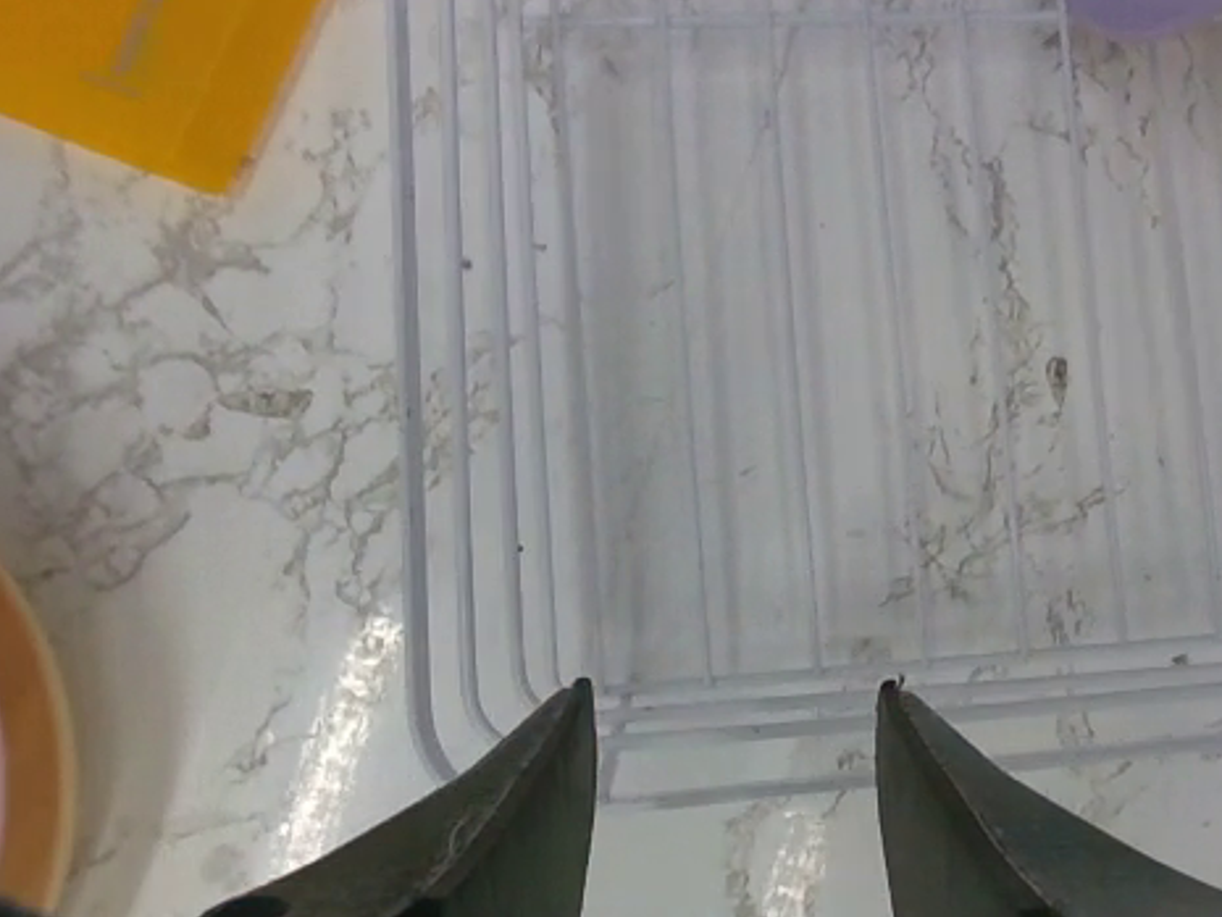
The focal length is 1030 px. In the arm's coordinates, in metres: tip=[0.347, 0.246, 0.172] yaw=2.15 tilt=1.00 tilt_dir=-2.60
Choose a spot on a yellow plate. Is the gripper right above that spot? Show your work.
Yellow plate: at (30, 873)
Where the gripper would land: (702, 716)
Offset right in the image: about -0.172 m
Offset up in the image: about -0.039 m
Image right, in the arm's axes = (cos(yaw), sin(yaw)) = (cos(2.15), sin(2.15)) = (-0.547, 0.837)
Image up, in the arm's axes = (-sin(yaw), cos(yaw)) = (-0.837, -0.547)
Move = offset right * image right + offset up * image up = -0.172 * (-0.547, 0.837) + (-0.039) * (-0.837, -0.547) = (0.127, -0.123) m
Goal = tip + move = (0.347, 0.246) + (0.127, -0.123) = (0.474, 0.123) m
Length of the move = sqrt(0.127^2 + (-0.123)^2) = 0.177 m
Lined up (within 0.02 m)? 0.177 >= 0.02, so no
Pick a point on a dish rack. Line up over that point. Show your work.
Dish rack: at (876, 327)
Where the gripper would land: (702, 716)
Offset right in the image: about 0.054 m
Offset up in the image: about 0.119 m
Image right, in the arm's axes = (cos(yaw), sin(yaw)) = (cos(2.15), sin(2.15)) = (-0.547, 0.837)
Image up, in the arm's axes = (-sin(yaw), cos(yaw)) = (-0.837, -0.547)
Move = offset right * image right + offset up * image up = 0.054 * (-0.547, 0.837) + 0.119 * (-0.837, -0.547) = (-0.129, -0.020) m
Goal = tip + move = (0.347, 0.246) + (-0.129, -0.020) = (0.218, 0.226) m
Length of the move = sqrt((-0.129)^2 + (-0.020)^2) = 0.131 m
Already lined up (within 0.02 m)? 0.131 >= 0.02, so no
